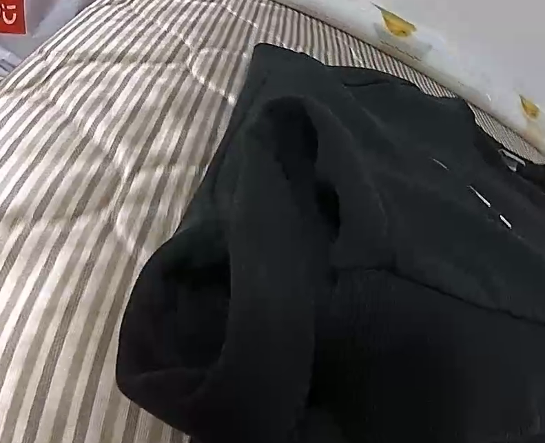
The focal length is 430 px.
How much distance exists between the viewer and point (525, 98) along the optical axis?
0.52 metres

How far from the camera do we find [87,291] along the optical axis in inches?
5.77

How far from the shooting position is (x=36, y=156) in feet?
0.58

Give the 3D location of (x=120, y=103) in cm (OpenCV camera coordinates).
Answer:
(-8.5, -6.8, 22.5)

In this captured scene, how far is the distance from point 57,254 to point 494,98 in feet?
1.79

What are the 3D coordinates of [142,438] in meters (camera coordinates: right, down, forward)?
(-0.042, 0.070, 0.120)

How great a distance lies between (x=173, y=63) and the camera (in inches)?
10.77

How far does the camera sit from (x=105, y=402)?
123 millimetres

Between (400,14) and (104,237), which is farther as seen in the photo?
(400,14)

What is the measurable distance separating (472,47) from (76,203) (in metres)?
0.53

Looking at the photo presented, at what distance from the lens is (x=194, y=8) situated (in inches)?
13.71

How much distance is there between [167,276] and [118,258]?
54 mm

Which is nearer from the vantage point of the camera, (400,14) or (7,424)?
(7,424)

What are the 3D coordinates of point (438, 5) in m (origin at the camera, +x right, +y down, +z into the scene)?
(0.211, -0.279, 0.465)

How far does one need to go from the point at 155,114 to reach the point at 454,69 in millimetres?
410

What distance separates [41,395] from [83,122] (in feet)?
0.47

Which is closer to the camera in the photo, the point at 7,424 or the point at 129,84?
the point at 7,424

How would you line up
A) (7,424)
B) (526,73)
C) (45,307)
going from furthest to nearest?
(526,73)
(45,307)
(7,424)

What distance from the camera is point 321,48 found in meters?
0.40

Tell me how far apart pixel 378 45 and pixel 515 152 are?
0.21 m

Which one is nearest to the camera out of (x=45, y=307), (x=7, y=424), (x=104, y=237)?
(x=7, y=424)

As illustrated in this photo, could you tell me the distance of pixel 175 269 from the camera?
119mm

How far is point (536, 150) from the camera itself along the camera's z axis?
0.53m
